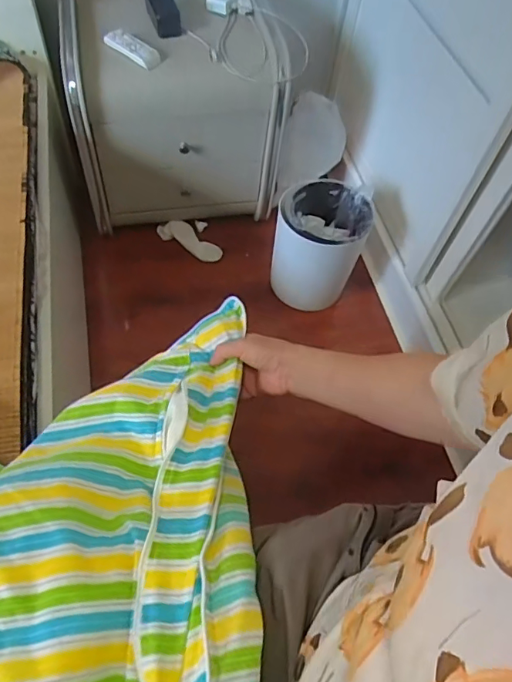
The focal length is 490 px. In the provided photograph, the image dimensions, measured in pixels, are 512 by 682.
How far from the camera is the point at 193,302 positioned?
139.0 cm

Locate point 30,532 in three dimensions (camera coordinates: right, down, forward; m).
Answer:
(-0.198, 0.169, 0.423)

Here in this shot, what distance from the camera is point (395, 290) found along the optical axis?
1337 millimetres

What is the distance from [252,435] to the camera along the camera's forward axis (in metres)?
1.115

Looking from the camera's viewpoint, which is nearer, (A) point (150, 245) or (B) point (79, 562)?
(B) point (79, 562)

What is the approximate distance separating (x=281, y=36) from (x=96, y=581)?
1181 mm

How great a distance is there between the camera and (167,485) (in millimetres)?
480

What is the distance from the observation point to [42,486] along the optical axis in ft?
1.503

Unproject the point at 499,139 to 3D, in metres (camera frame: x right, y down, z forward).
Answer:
(0.451, -0.375, 0.949)

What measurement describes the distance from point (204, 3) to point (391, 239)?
734mm

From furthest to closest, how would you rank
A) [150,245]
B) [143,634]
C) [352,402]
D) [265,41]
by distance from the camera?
[150,245] > [265,41] > [352,402] > [143,634]

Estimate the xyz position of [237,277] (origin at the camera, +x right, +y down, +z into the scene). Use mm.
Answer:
(-52, -179, 1386)

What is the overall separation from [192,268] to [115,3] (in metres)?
0.658

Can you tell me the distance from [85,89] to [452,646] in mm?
1164

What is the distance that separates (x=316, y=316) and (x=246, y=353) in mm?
861

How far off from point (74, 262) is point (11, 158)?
0.352 meters

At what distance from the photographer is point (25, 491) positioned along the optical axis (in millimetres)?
450

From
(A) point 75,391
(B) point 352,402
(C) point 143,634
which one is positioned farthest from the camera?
(A) point 75,391

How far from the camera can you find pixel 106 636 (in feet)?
1.274

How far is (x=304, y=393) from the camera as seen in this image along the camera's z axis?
0.554 meters

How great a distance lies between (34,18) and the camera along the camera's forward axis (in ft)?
3.637

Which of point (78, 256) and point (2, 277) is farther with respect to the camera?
point (78, 256)

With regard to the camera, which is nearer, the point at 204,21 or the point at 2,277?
the point at 2,277
